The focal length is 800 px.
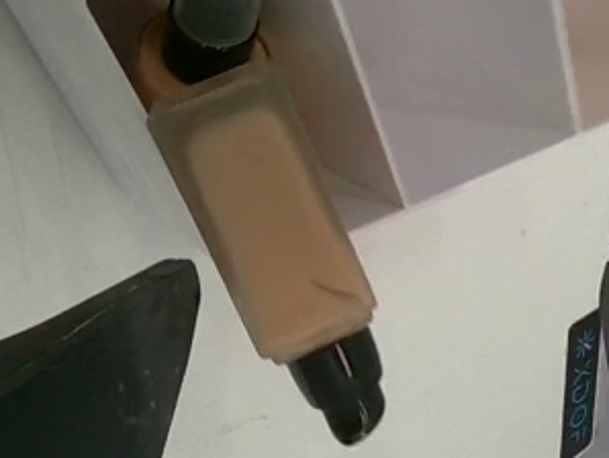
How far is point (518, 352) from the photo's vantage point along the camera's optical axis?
0.443 meters

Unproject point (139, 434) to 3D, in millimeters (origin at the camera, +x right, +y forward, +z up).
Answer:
(-25, 131, -32)

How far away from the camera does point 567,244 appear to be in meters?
0.437

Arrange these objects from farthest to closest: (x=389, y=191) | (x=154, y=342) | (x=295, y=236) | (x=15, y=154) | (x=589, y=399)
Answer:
(x=589, y=399) → (x=15, y=154) → (x=389, y=191) → (x=295, y=236) → (x=154, y=342)

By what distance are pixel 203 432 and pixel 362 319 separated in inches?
5.90

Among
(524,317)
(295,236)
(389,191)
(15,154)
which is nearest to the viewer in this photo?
(295,236)

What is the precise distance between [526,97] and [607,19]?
47mm

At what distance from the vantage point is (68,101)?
24.8 centimetres

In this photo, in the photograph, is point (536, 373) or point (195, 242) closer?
point (195, 242)

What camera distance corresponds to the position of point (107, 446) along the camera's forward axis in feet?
0.390

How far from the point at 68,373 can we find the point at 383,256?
0.258m

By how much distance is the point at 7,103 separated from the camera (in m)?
0.247

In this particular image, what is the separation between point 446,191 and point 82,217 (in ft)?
0.396

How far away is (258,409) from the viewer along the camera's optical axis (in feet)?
1.127

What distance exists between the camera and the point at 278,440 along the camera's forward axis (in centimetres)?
35.5

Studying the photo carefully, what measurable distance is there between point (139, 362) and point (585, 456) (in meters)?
0.507

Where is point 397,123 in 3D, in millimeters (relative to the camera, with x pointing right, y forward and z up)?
(30, 255, 34)

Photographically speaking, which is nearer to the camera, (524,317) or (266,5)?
(266,5)

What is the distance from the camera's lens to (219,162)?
18.7 cm

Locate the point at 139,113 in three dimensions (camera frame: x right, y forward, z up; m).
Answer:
(-0.037, 0.192, 0.027)

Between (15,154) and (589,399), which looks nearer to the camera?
(15,154)

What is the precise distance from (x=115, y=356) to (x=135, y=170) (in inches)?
4.55

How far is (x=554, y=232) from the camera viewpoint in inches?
16.79
